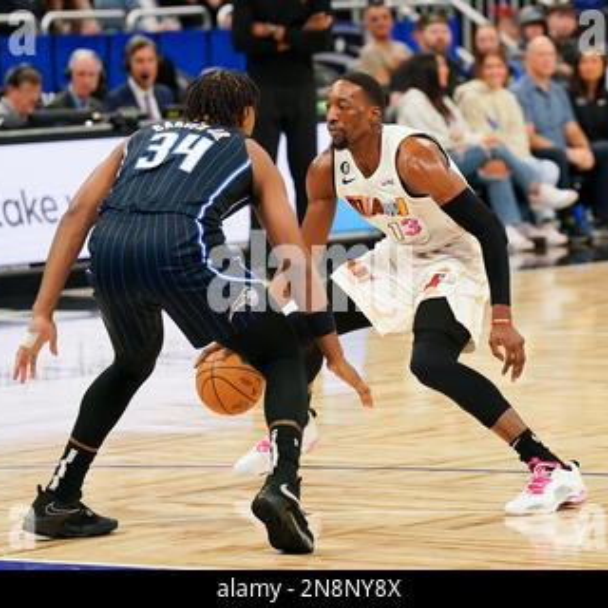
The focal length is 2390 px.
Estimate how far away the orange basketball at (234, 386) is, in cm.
883.6
